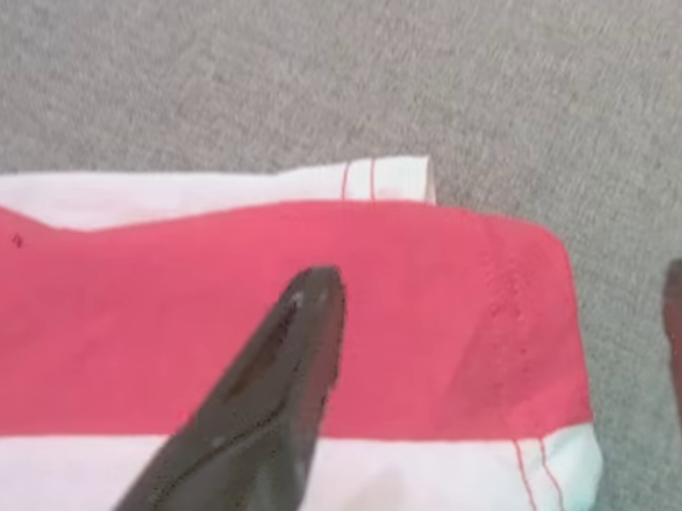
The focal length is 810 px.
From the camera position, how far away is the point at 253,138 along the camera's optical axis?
0.635 feet

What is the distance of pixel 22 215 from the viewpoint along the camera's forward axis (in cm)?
17.7

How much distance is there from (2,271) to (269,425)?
3.83 inches

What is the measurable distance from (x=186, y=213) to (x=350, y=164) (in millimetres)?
37

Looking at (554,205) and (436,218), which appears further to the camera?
(554,205)

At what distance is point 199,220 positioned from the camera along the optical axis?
17.3cm

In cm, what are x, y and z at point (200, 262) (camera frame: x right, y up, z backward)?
(-2.6, -0.1, -16.4)

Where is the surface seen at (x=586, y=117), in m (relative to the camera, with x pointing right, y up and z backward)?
(0.061, 0.035, -0.194)

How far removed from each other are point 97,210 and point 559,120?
0.108 m

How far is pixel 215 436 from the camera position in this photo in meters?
0.083

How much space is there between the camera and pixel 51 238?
0.559 ft

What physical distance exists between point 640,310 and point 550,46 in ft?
0.249

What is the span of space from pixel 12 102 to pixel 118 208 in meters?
0.043

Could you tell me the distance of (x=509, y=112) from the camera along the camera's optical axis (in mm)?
195

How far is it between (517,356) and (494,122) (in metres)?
0.073

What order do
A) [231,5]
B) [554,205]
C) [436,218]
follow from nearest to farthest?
[436,218] < [554,205] < [231,5]

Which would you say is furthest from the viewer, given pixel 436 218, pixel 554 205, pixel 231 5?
pixel 231 5

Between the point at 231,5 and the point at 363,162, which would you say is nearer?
the point at 363,162

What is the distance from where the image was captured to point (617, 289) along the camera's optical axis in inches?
6.86

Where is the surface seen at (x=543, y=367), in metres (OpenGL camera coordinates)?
(0.036, -0.020, -0.140)

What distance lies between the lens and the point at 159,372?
15.2 centimetres

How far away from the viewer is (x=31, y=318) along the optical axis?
158 mm
